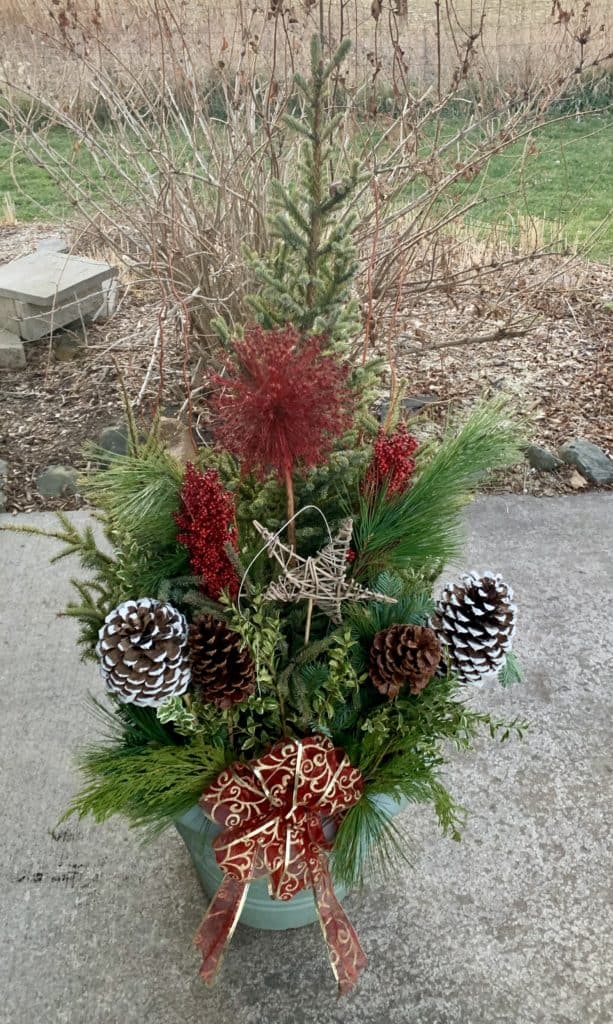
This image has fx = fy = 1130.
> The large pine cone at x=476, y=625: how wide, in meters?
0.099 m
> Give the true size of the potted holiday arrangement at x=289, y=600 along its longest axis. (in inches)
43.7 in
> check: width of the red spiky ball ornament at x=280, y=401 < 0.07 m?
No
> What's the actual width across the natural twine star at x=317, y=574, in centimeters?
17.7 cm
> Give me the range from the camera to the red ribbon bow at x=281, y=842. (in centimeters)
131.5 cm
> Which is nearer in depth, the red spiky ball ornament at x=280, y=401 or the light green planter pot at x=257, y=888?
The red spiky ball ornament
